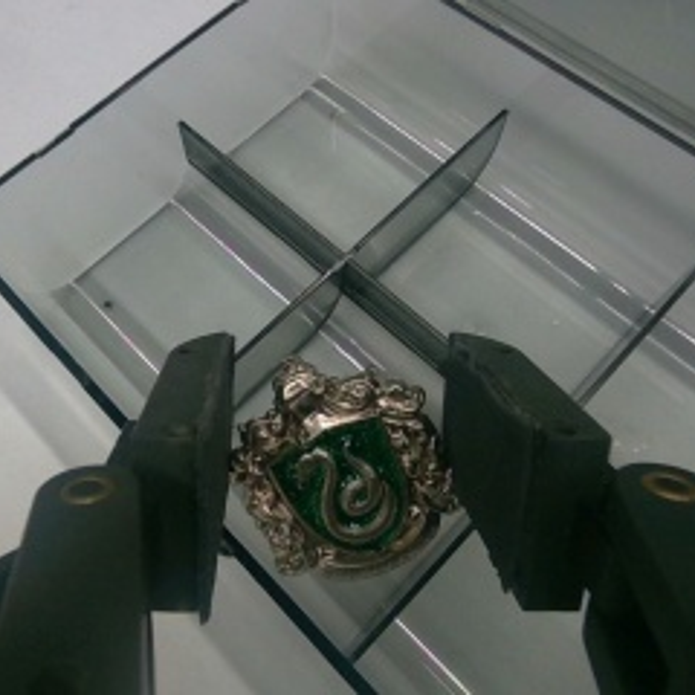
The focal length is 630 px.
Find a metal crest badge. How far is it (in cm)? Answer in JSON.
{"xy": [340, 473], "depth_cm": 8.9}
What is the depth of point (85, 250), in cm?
17.3
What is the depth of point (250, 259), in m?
0.173
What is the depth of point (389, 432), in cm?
9.2
